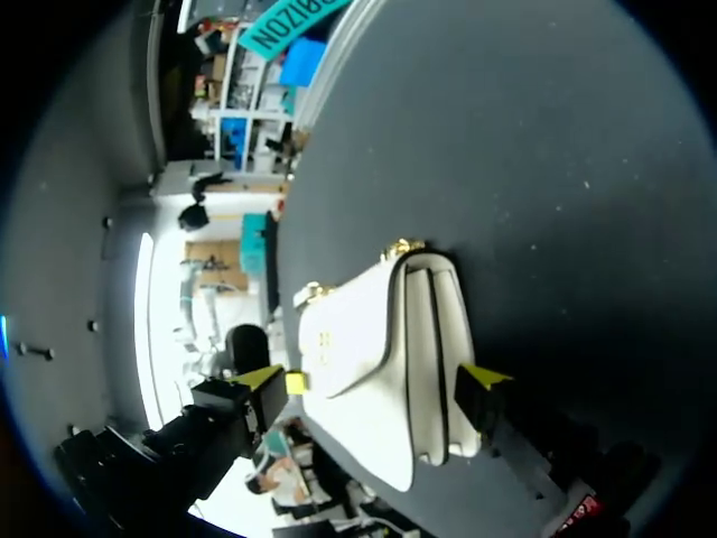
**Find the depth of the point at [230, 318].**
2.555 metres or so.

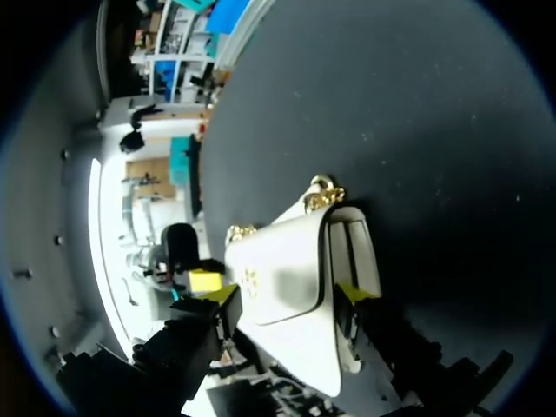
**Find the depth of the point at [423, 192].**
0.085 metres or so.

